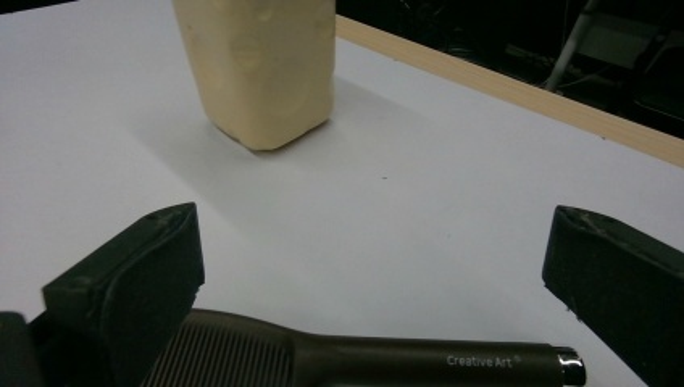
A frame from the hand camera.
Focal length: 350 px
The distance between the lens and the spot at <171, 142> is 26.0 cm.
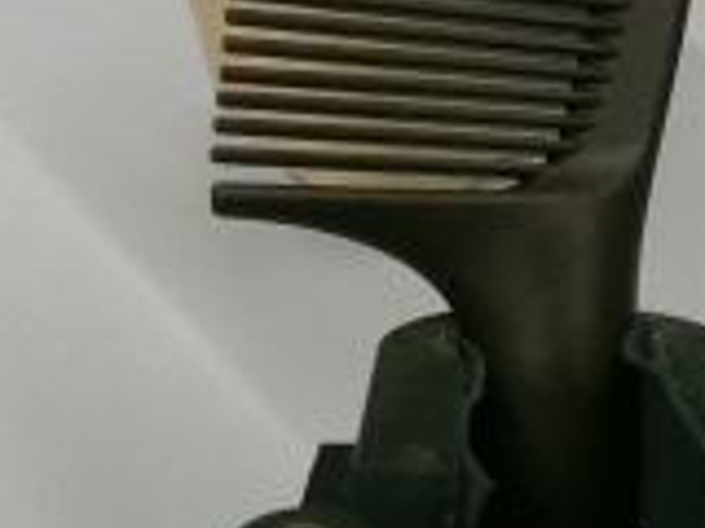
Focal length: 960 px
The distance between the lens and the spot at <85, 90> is 30.1 cm.
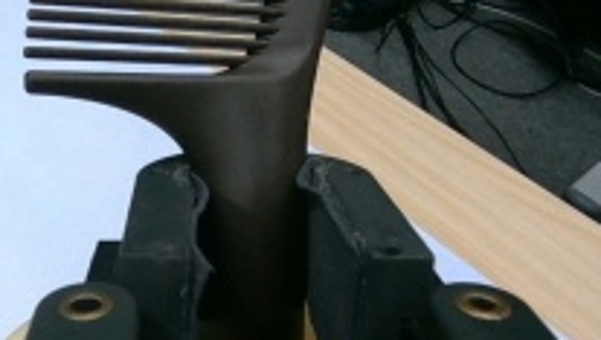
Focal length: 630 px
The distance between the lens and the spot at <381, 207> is 9.1 cm.
